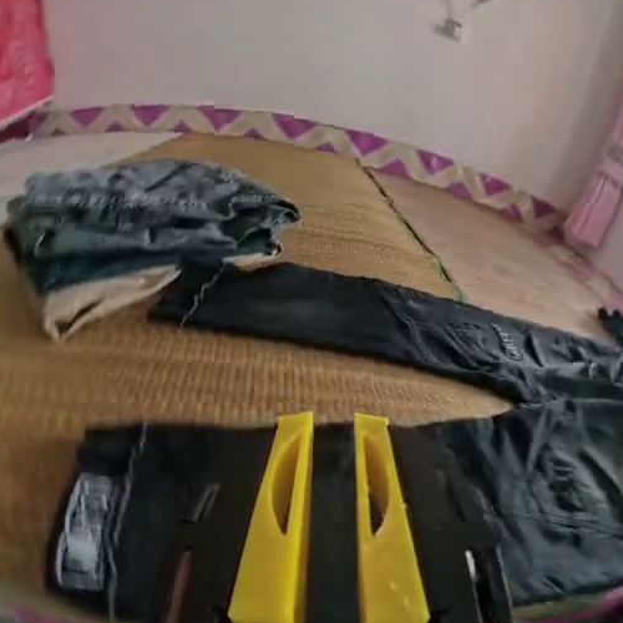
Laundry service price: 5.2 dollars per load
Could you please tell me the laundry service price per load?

5.2 dollars

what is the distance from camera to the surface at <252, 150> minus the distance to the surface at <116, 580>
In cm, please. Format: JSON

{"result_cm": 170.0}

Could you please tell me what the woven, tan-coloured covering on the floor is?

A woven straw mat

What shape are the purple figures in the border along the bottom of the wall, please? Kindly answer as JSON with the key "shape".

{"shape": "triangle"}

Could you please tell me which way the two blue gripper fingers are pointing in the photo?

The gripper fingers are actually yellow, and they point up the photo, away from the camera.

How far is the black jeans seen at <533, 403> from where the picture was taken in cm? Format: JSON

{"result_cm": 50.0}

